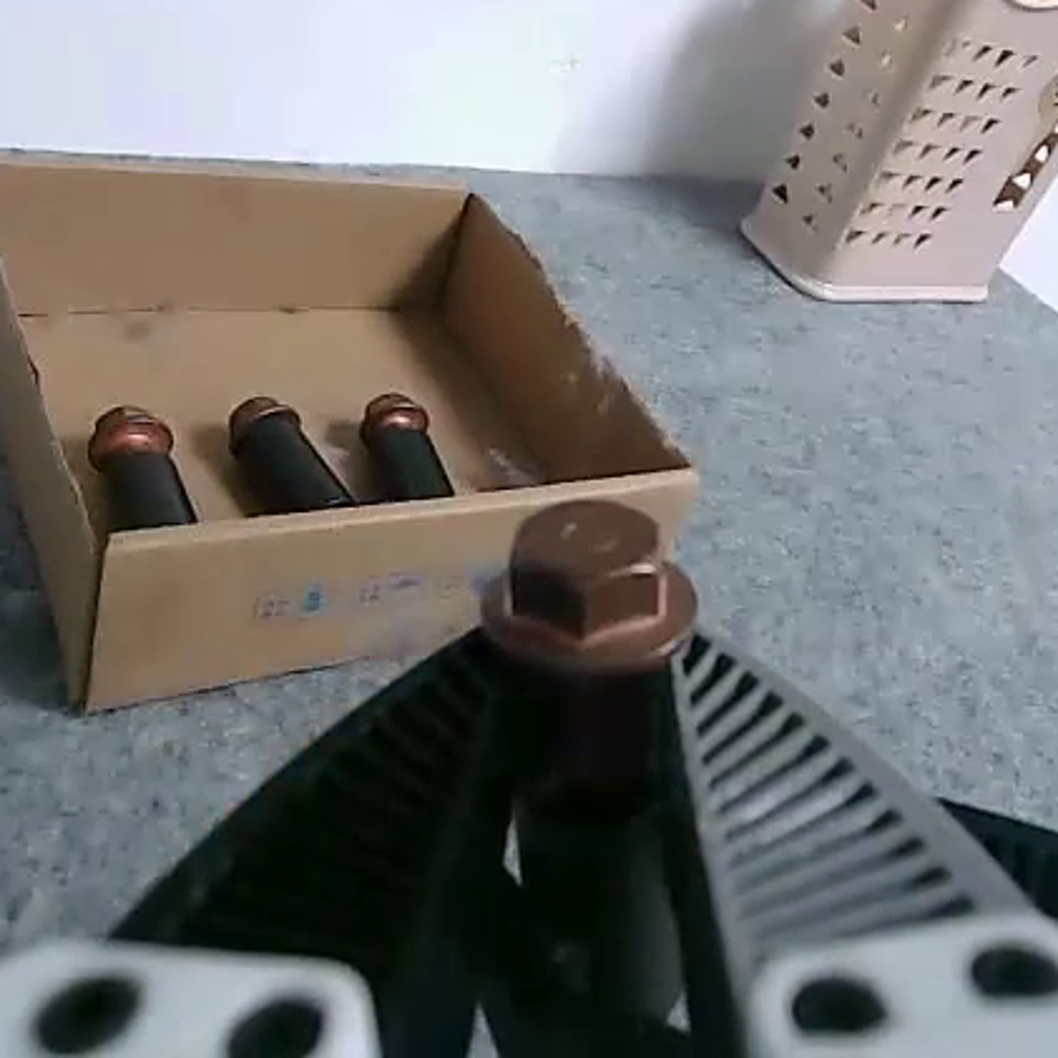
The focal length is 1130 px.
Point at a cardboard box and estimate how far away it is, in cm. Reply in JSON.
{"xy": [174, 290], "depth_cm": 36.5}
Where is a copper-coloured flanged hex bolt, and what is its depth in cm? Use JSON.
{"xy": [131, 443], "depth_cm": 29.6}
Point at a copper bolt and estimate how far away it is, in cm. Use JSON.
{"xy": [589, 599], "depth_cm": 11.5}
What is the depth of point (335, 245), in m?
0.385
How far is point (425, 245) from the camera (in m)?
0.405
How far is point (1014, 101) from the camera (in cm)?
54.2
